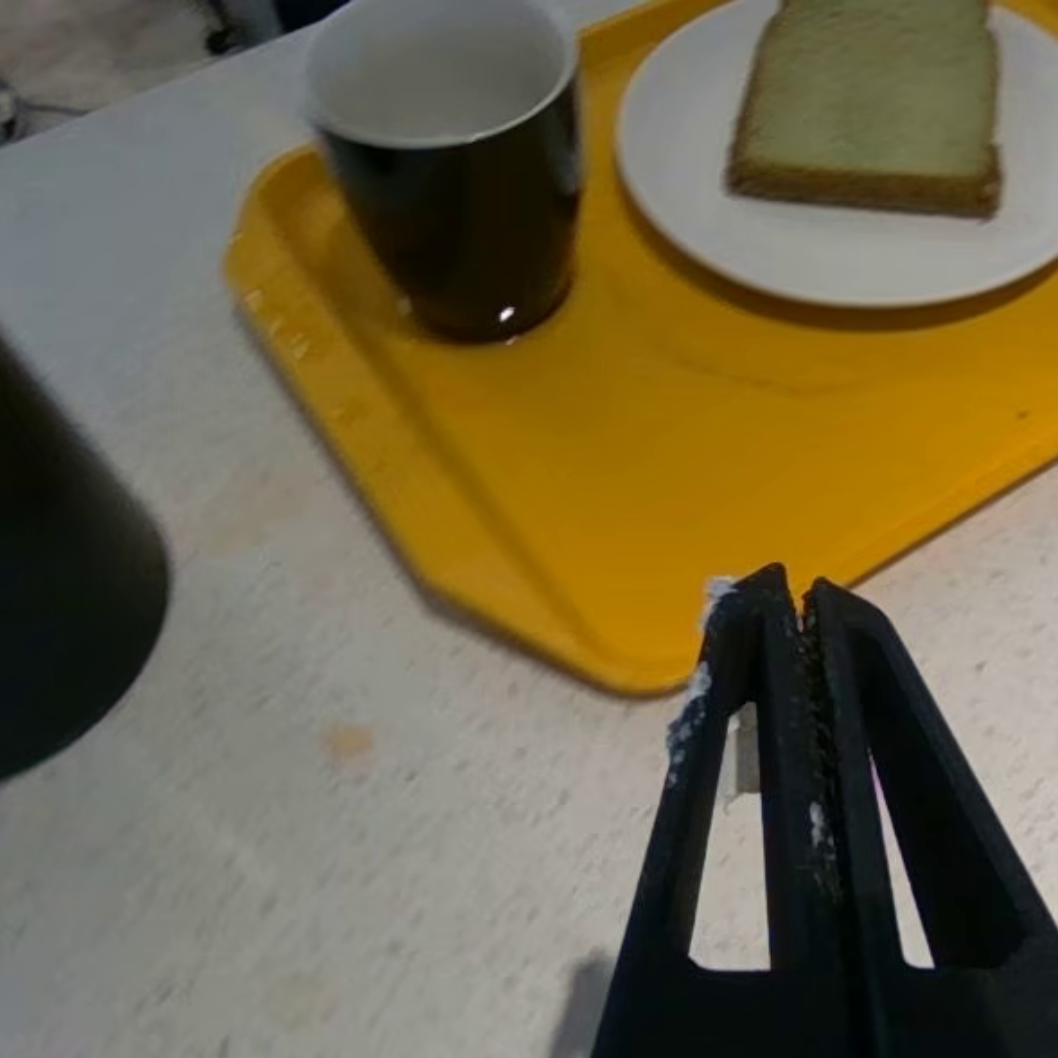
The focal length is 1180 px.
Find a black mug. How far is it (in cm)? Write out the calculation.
Position in the image: (437, 74)
Edge pixels: (333, 170), (581, 170)
Size in the image = 581 - 333 = 248 px
Actual size ≈ 8.2 cm
Depth = focal length · actual size / size in the image = 1180 · 8.2 / 248 = 39.0 cm
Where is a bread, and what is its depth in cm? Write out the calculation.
Position in the image: (868, 119)
Edge pixels: (742, 108), (996, 108)
Size in the image = 996 - 742 = 254 px
Actual size ≈ 10.2 cm
Depth = focal length · actual size / size in the image = 1180 · 10.2 / 254 = 47.4 cm
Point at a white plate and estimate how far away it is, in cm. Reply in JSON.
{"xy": [811, 254], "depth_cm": 45.4}
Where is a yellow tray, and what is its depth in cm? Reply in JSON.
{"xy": [708, 433], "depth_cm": 42.4}
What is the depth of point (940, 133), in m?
0.464
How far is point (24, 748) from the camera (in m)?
0.353
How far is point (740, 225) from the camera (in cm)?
46.3
